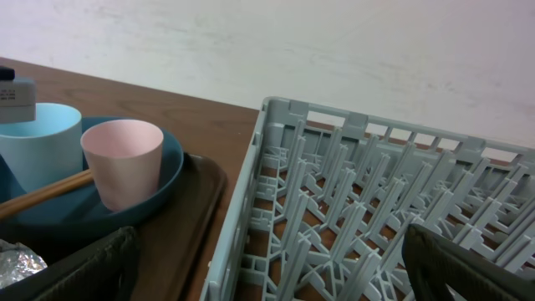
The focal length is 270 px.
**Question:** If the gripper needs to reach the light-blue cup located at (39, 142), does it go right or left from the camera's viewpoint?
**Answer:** left

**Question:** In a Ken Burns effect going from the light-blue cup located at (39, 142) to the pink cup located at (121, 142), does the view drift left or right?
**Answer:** right

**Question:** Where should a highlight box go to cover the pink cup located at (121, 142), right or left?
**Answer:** left

